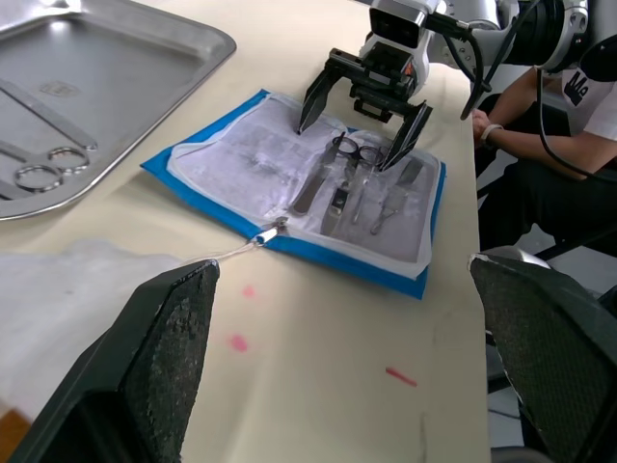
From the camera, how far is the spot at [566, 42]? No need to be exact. Roughly 35 centimetres
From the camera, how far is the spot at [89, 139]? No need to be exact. Roughly 25 centimetres
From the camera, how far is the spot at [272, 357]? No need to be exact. Roughly 18 centimetres
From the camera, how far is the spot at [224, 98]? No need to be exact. Roughly 33 centimetres
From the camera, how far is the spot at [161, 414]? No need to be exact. Roughly 6 centimetres
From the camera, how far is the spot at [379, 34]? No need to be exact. Roughly 31 centimetres
